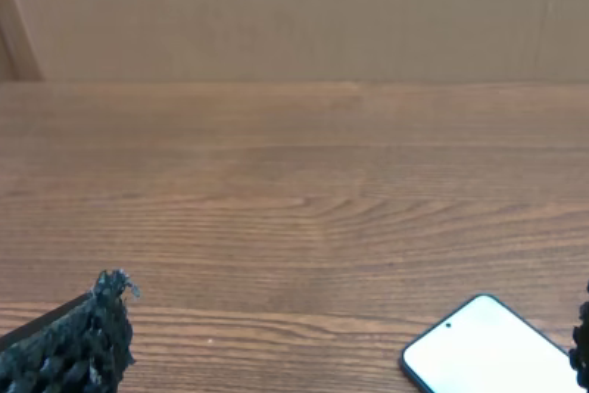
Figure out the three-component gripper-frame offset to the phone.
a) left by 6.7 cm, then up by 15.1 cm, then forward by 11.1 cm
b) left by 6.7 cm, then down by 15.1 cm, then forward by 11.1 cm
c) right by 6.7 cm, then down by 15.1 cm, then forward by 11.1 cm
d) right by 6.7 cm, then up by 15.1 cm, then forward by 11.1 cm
c) right by 6.7 cm, then down by 15.1 cm, then forward by 11.1 cm
